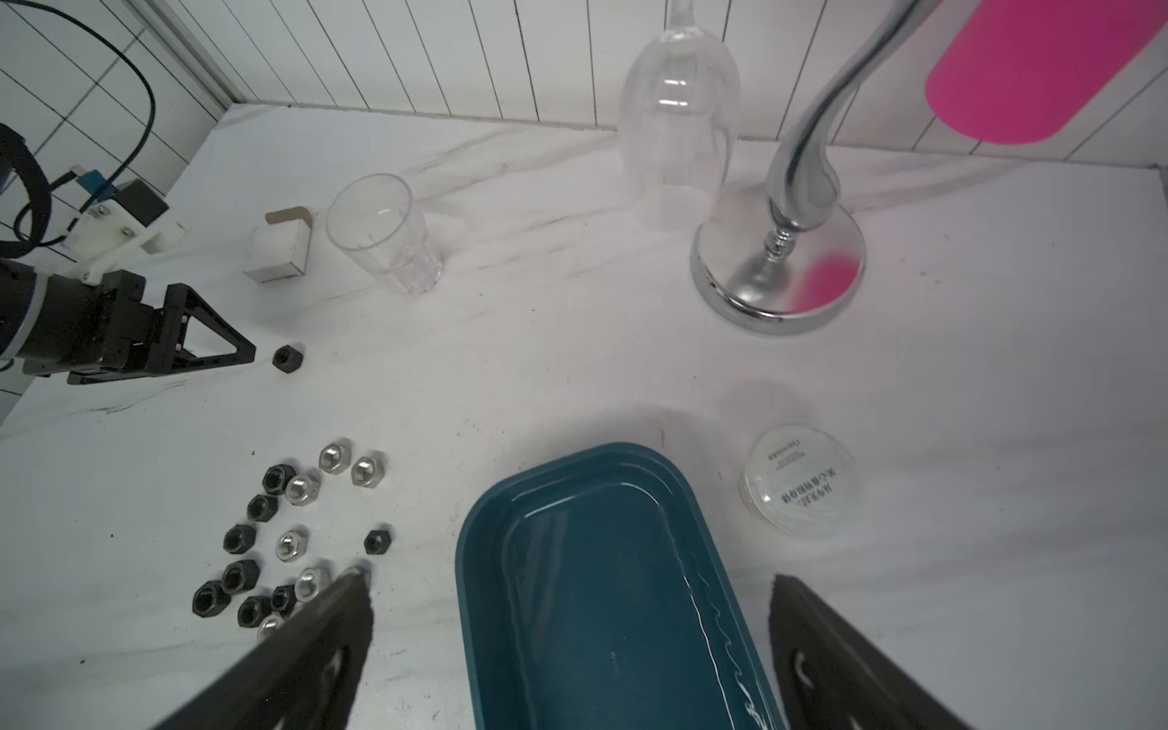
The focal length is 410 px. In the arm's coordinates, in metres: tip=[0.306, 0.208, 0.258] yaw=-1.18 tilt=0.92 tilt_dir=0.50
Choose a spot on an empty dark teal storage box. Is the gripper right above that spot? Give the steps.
Empty dark teal storage box: pixel (600, 600)
Spot straight below the gripper: (616, 582)
Error right in the image ≈ -0.013 m
Error up in the image ≈ -0.012 m
Image right, in the arm's axes = (cos(yaw), sin(yaw)) = (cos(-1.18), sin(-1.18)) = (0.381, -0.925)
Image up, in the arm's axes = (-sin(yaw), cos(yaw)) = (0.925, 0.381)
Move = error right * image right + error up * image up = -0.013 * (0.381, -0.925) + (-0.012) * (0.925, 0.381) = (-0.016, 0.007) m
New position = tip + move = (0.306, 0.208) + (-0.016, 0.007) = (0.290, 0.215) m
Length of the move = sqrt((-0.016)^2 + 0.007^2) = 0.017 m
Lined up (within 0.02 m)? 0.017 < 0.02, so yes
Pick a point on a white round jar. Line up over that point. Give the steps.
White round jar: pixel (799, 486)
Spot straight below the gripper: (616, 582)
Error right in the image ≈ 0.123 m
Error up in the image ≈ 0.053 m
Image right, in the arm's axes = (cos(yaw), sin(yaw)) = (cos(-1.18), sin(-1.18)) = (0.381, -0.925)
Image up, in the arm's axes = (-sin(yaw), cos(yaw)) = (0.925, 0.381)
Move = error right * image right + error up * image up = 0.123 * (0.381, -0.925) + 0.053 * (0.925, 0.381) = (0.096, -0.094) m
New position = tip + move = (0.306, 0.208) + (0.096, -0.094) = (0.402, 0.114) m
Length of the move = sqrt(0.096^2 + (-0.094)^2) = 0.134 m
Already lined up (within 0.02 m)? 0.134 >= 0.02, so no
